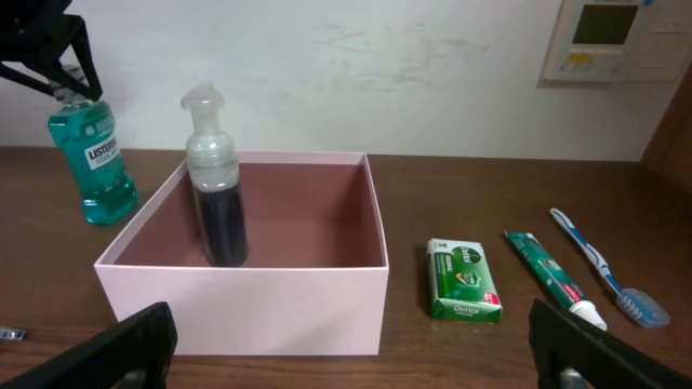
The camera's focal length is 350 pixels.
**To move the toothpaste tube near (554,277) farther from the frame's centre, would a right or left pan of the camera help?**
left

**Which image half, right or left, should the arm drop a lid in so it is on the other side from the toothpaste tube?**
left

